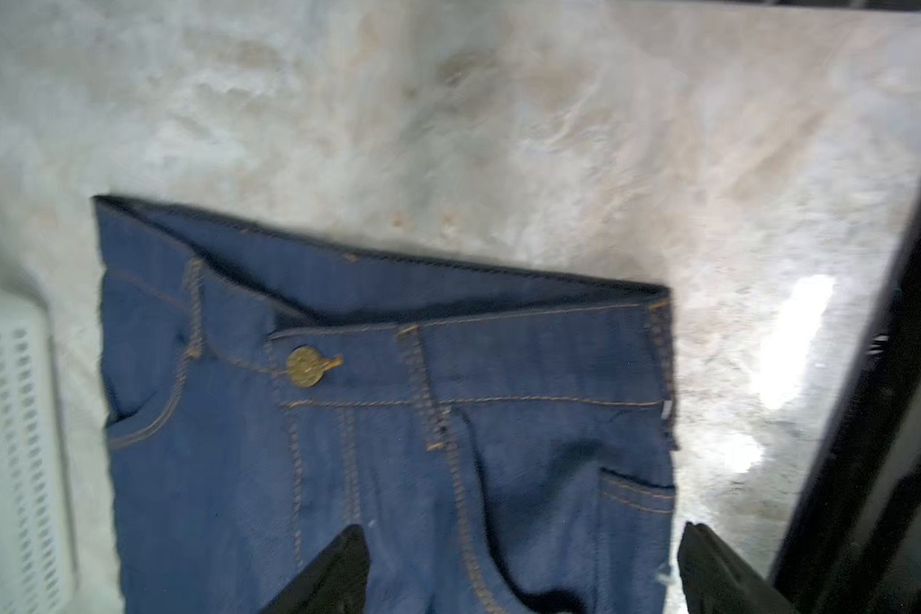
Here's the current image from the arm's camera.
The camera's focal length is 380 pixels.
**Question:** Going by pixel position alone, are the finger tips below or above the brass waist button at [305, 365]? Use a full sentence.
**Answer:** The finger tips appear below the brass waist button at [305, 365] in the photo.

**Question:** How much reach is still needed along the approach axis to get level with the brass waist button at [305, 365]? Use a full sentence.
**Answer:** Ignoring sideways offset, the brass waist button at [305, 365] is ahead of the fingertips along the approach axis by 11.4 centimeters.

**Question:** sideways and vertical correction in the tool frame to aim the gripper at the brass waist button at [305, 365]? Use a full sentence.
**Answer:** Move the gripper 11.4 centimeters to the left and 2.0 centimeters down.

